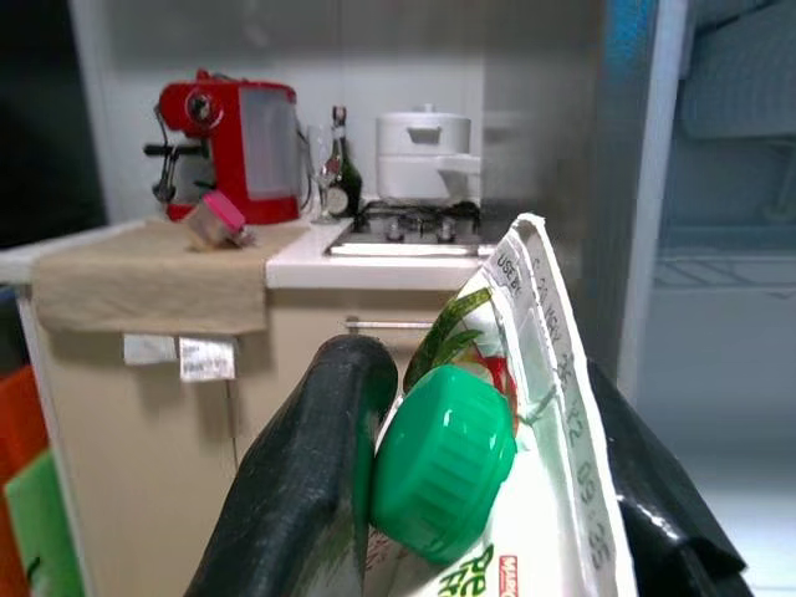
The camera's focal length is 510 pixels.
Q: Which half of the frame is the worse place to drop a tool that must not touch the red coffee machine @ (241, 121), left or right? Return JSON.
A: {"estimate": "left"}
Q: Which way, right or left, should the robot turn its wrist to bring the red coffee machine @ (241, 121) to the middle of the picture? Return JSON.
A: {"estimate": "left"}
